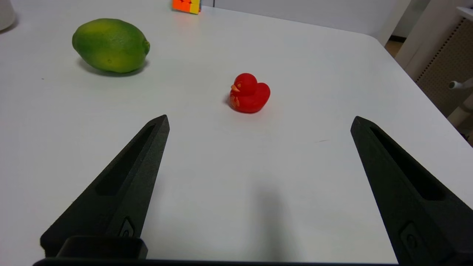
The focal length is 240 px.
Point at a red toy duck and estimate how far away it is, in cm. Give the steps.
Location: (250, 92)
Edge pixels: (232, 85), (263, 105)
Apparent size = √((263 - 232)² + (105 - 85)²) = 37 px
Real size ≈ 4.3 cm
Depth = focal length · real size / apparent size = 240 · 4.3 / 37 = 27.9 cm
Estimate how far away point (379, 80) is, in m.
0.423
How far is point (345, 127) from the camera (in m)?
0.300
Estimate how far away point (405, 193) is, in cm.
8.3
